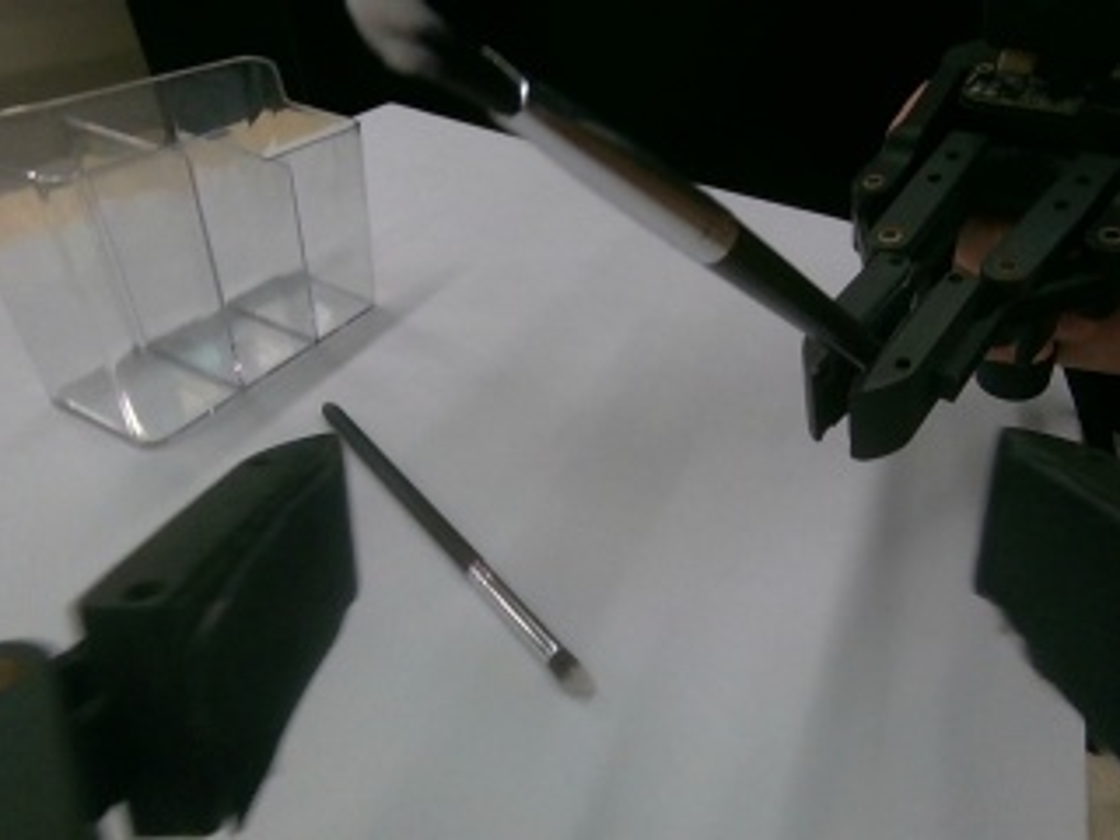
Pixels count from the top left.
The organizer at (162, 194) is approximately 13.8 centimeters in width.
